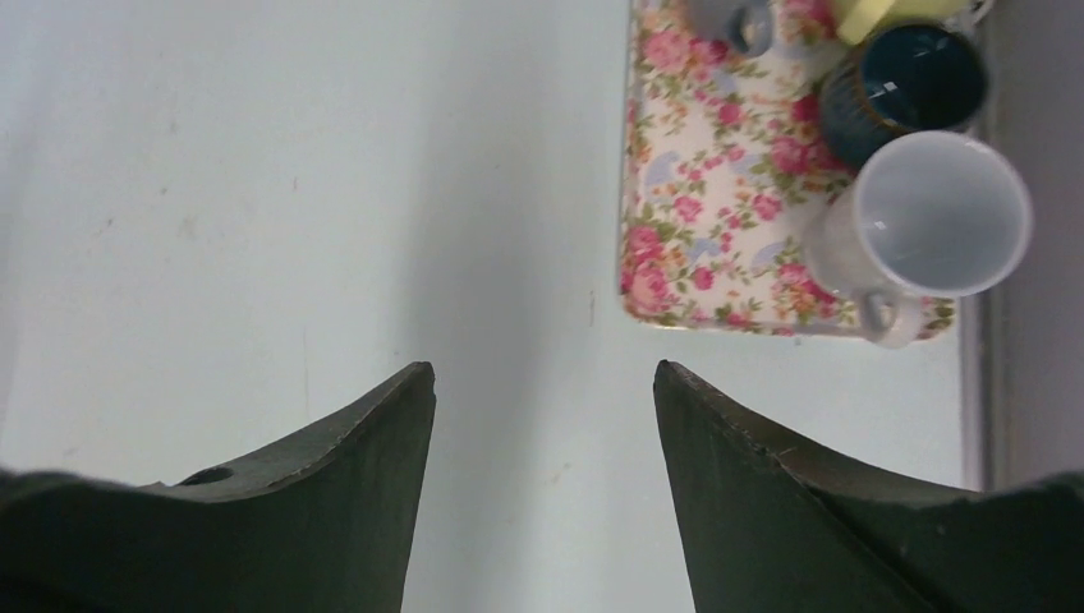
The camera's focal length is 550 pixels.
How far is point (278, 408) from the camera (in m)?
0.386
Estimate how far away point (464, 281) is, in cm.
38.9
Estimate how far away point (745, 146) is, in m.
0.385
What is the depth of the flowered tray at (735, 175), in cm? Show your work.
True size ≈ 14.9 cm
Edges: (625, 167), (843, 167)
Apparent size = 843 - 625 = 218 px
Depth = focal length × true size / apparent size = 550 × 14.9 / 218 = 37.6 cm
